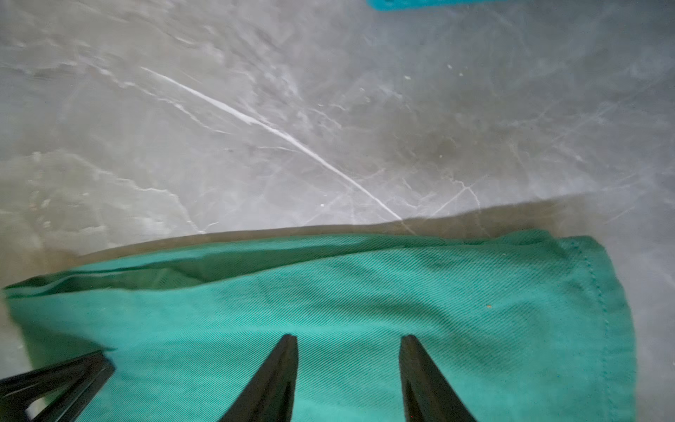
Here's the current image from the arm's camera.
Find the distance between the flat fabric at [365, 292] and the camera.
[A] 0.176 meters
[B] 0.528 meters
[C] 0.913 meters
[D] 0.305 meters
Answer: [A]
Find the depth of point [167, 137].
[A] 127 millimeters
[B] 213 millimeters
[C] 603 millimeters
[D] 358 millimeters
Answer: [B]
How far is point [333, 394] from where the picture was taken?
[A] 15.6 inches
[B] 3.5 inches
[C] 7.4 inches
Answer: [C]
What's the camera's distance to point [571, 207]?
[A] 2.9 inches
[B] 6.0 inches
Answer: [B]
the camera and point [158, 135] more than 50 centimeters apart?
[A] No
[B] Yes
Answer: [A]
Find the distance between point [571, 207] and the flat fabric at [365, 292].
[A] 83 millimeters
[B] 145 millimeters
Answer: [B]
